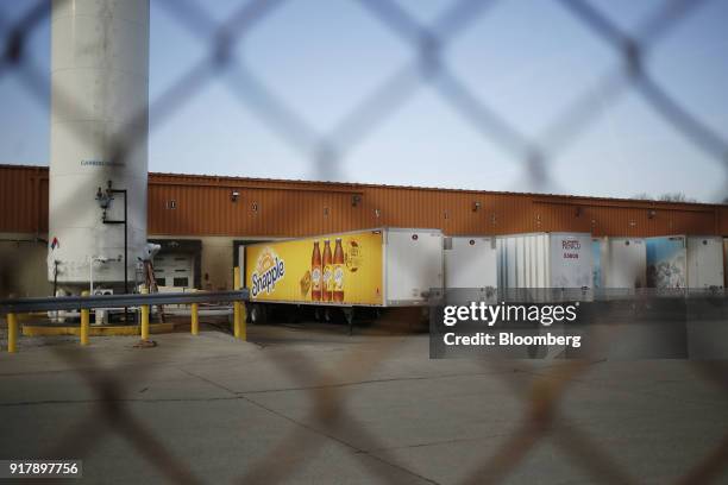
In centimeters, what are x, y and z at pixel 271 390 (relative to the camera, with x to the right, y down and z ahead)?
(-114, 183, 941)

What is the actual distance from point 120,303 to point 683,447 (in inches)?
361

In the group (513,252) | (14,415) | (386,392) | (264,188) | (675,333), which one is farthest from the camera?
(513,252)

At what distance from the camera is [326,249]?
69.7 feet

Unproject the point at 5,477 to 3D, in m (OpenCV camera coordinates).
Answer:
(-2.54, 1.66, 5.38)

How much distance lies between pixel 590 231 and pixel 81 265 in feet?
41.0

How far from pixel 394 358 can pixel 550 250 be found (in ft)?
35.3

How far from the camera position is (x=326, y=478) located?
17.7 feet

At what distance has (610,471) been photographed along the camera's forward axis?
18.0 feet

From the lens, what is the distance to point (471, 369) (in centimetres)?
1142

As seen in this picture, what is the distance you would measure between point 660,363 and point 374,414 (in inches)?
251

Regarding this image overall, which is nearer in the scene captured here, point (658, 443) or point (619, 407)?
point (658, 443)

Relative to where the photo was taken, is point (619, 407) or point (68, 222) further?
point (68, 222)

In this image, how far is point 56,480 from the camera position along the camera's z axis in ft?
17.4

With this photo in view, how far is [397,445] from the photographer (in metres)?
6.37

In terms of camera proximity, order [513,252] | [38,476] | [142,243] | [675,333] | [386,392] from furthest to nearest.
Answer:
[513,252], [675,333], [142,243], [386,392], [38,476]

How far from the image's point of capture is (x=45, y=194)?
13156mm

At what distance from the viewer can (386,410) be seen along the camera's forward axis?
8.01 meters

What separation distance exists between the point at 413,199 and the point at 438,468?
26.5 ft

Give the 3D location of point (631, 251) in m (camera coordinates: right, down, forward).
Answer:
(9.69, 0.32, 27.59)

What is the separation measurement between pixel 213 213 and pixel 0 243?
415 centimetres

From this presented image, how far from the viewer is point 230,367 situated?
11.9m

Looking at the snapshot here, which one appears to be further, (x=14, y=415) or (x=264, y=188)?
(x=14, y=415)
